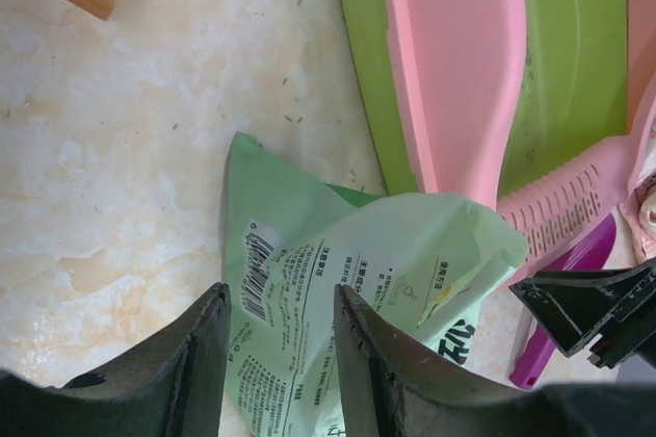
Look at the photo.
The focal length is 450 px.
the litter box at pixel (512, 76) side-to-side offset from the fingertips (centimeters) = 13.8 right
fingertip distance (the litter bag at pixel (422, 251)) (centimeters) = 12.3
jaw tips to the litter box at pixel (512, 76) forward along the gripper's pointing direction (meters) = 0.165
